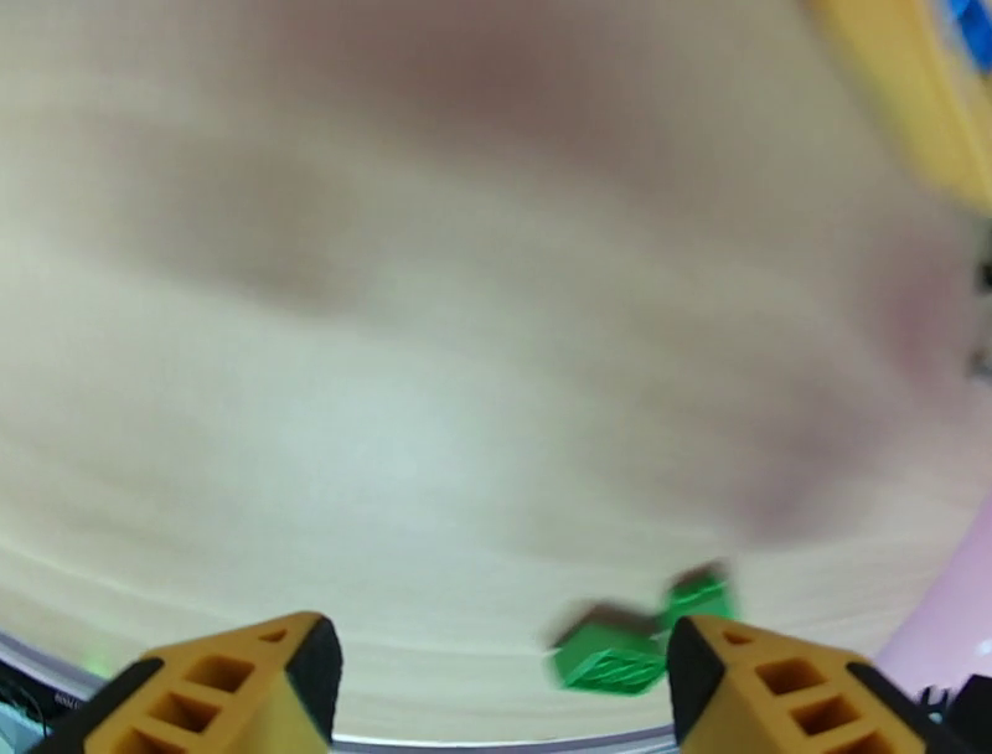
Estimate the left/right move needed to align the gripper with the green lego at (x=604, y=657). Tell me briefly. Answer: I'd say 4.6 cm to the right.
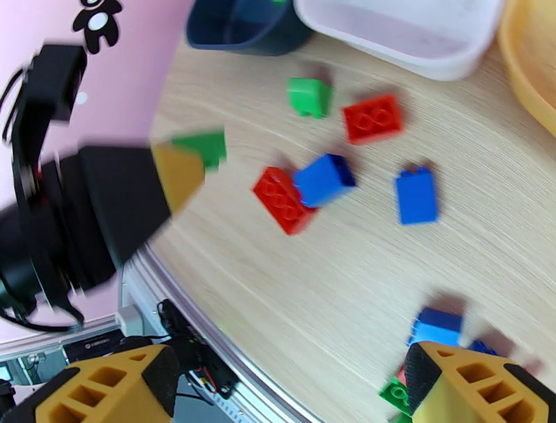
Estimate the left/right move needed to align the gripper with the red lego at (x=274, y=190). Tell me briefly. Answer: I'd say 1.5 cm to the left.
